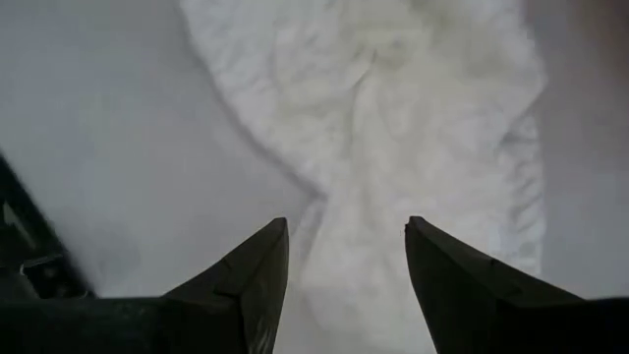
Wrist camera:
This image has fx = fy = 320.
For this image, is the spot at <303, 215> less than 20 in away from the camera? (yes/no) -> Yes
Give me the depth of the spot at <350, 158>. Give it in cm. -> 29.0 cm
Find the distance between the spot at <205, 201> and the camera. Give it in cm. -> 28.8 cm
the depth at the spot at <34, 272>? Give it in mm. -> 247 mm
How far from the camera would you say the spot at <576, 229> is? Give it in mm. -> 311 mm
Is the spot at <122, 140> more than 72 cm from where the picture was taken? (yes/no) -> No
